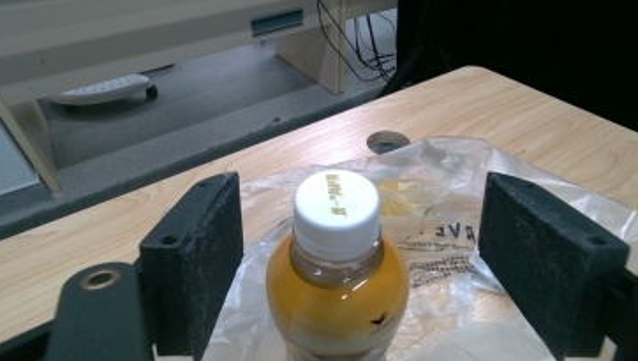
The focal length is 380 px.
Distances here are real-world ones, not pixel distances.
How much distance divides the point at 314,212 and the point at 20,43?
127.8 centimetres

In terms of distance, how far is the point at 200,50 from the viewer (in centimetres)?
131.3

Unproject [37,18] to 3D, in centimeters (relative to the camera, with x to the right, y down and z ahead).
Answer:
(-76.0, -43.9, 102.5)

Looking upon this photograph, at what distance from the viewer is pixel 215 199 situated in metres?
0.09

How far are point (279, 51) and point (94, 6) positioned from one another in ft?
3.55

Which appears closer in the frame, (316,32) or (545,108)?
(545,108)

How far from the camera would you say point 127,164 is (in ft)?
4.59

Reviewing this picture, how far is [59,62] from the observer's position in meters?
1.11

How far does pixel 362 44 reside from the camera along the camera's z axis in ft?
5.74

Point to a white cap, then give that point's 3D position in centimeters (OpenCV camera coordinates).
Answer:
[337,208], at (0.6, 0.9, 12.6)

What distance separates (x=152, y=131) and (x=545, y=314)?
166.4cm

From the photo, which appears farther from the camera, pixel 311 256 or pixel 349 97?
pixel 349 97

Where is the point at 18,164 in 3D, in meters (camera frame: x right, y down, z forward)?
(-0.924, -0.049, 1.172)

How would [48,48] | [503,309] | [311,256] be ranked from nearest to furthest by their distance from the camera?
[311,256], [503,309], [48,48]

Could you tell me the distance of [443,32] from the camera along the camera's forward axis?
1.39 m

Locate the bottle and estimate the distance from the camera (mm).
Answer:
[337, 300], 135 mm

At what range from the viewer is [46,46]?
1.07 metres

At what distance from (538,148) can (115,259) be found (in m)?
0.44

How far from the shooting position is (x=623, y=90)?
1114 mm
